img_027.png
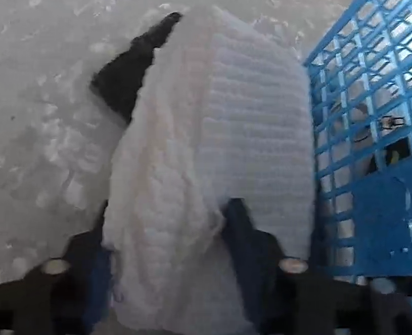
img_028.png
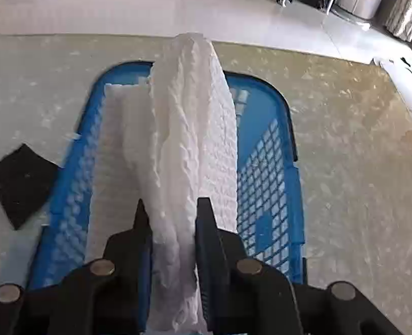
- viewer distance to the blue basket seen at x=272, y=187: 24.7cm
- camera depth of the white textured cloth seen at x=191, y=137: 11.6cm
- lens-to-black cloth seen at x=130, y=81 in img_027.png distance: 11.5cm
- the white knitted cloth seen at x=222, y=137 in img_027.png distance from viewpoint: 10.8cm
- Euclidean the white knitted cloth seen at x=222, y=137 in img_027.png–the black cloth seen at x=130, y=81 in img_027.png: 4.2cm
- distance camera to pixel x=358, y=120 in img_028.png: 44.7cm
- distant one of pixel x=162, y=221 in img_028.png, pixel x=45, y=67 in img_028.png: pixel x=45, y=67 in img_028.png
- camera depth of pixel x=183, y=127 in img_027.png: 10.3cm
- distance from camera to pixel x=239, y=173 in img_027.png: 11.3cm
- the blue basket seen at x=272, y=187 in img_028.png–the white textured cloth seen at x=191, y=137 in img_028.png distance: 14.7cm
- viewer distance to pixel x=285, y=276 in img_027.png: 7.6cm
